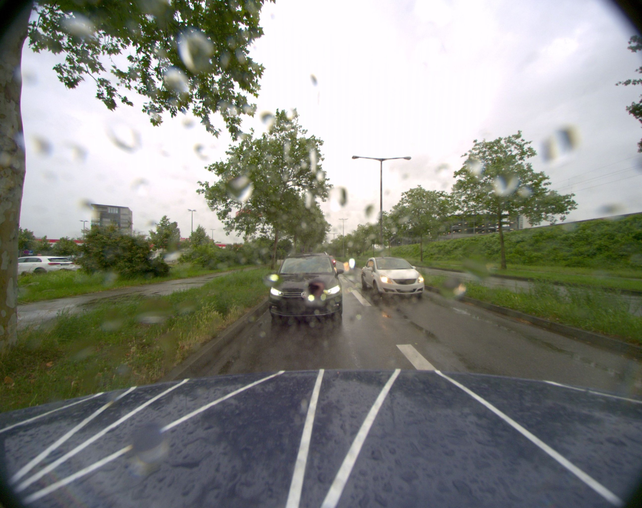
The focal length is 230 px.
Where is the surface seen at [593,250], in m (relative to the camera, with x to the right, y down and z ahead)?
(27.32, -0.64, 22.69)

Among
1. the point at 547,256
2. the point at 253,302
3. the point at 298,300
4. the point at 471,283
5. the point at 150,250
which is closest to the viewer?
the point at 298,300

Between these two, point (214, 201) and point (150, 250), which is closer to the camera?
point (214, 201)

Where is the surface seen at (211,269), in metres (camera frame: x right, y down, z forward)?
(-10.88, 1.30, 22.21)

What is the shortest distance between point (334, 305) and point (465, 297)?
472 centimetres

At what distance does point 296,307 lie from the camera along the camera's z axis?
191 inches

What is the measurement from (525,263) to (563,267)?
584 centimetres

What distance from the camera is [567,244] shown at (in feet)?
85.4

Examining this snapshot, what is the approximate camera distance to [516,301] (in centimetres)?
592

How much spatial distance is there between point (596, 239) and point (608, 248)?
2.84 meters

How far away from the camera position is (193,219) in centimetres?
5274

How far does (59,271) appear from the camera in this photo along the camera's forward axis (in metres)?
15.3

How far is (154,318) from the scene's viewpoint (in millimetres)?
5123

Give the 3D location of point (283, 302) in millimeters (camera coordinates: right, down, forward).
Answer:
(-863, 1008, 4998)

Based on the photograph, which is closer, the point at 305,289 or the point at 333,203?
the point at 305,289

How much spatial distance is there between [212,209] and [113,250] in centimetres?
589

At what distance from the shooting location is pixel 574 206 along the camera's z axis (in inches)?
628

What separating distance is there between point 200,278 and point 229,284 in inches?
269

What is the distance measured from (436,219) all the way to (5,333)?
31043mm

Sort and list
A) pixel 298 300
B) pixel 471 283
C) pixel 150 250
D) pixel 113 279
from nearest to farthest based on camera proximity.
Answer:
pixel 298 300
pixel 471 283
pixel 113 279
pixel 150 250

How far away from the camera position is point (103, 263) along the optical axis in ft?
40.8

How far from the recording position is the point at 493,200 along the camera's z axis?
57.0 ft

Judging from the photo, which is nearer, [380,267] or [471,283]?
[471,283]
